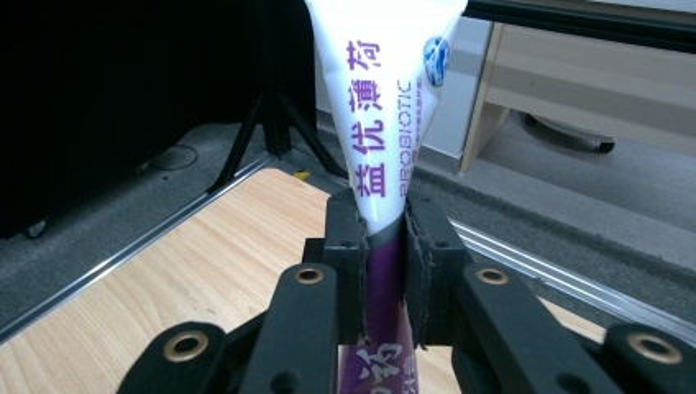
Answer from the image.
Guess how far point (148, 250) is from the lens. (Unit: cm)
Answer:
The depth is 41.6 cm.
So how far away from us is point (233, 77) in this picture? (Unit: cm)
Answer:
159.8 cm, roughly.
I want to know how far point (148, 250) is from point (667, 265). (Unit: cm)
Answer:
About 141.8 cm apart.
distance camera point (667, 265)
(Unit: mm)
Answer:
That's 1105 mm.
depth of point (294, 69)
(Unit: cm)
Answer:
141.6 cm, roughly.
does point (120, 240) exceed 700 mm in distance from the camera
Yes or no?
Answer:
Yes.
